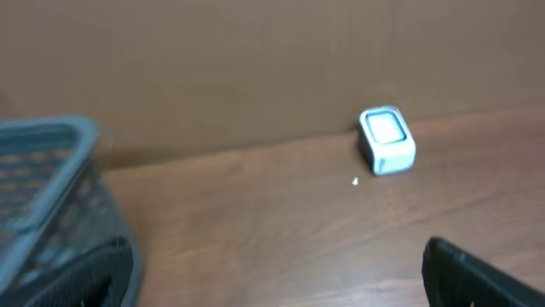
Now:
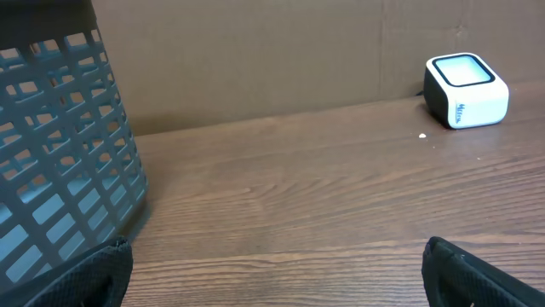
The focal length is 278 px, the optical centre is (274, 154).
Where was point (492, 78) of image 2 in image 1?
[405, 137]
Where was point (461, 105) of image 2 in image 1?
[383, 160]
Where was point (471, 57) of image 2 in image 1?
[392, 114]
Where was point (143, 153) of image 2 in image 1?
[118, 199]
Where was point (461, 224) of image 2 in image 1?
[376, 273]
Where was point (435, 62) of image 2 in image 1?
[366, 118]
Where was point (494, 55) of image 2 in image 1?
[410, 100]
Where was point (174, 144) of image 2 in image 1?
[144, 186]
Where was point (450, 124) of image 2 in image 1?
[375, 173]
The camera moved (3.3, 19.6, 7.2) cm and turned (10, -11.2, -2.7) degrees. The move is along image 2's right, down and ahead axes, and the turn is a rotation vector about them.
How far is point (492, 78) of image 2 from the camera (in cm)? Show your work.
Same point in image 1: (405, 137)
Lens distortion: small
With the camera's turn undone = (405, 137) rotated by (-10, 11.2, 2.7) degrees = (480, 195)
Parallax in y = 195 - 78 = 117 px
Pixels from centre = 195 - 154 = 41 px
Depth = (focal length * move down - pixels from centre * move ahead) / parallax = (278 * 19.6 - 41 * 7.2) / 117 = (5448.8 - 295.2) / 117 = 5153.6 / 117 = 44.0 cm
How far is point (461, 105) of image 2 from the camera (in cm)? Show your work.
Same point in image 1: (383, 160)
Lens distortion: small
With the camera's turn undone = (383, 160) rotated by (-10, 11.2, 2.7) degrees = (454, 220)
Parallax in y = 220 - 105 = 115 px
Pixels from centre = 220 - 154 = 66 px
Depth = (focal length * move down - pixels from centre * move ahead) / parallax = (278 * 19.6 - 66 * 7.2) / 115 = (5448.8 - 475.2) / 115 = 4973.6 / 115 = 43.2 cm
